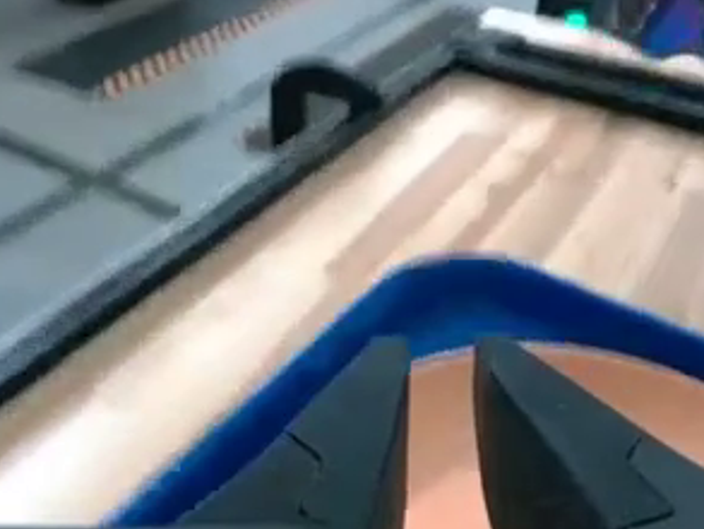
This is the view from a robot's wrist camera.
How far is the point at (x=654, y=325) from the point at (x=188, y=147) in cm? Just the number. 209
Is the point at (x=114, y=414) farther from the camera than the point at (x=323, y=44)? No.
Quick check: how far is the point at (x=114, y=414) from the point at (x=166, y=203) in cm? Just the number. 177
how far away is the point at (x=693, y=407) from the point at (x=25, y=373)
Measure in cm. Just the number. 33
